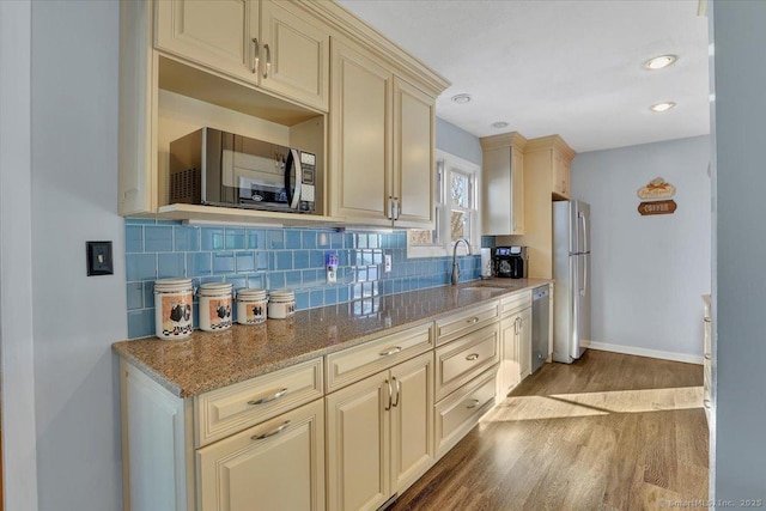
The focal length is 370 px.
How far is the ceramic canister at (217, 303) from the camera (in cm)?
153.0
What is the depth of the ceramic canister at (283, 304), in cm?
178.8
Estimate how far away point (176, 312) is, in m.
1.407
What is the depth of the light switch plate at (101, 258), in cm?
132.5
